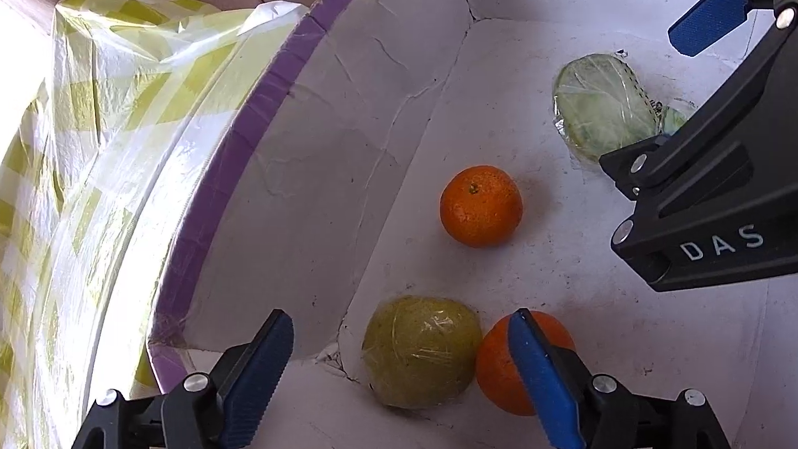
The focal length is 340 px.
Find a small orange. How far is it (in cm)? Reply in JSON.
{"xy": [481, 204], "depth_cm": 15.2}
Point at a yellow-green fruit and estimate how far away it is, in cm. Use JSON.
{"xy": [420, 346], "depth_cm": 13.7}
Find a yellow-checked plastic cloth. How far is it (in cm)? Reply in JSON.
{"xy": [138, 99], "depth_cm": 22.4}
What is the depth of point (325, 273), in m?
0.169
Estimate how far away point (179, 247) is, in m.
0.099
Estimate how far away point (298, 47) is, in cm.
12.7
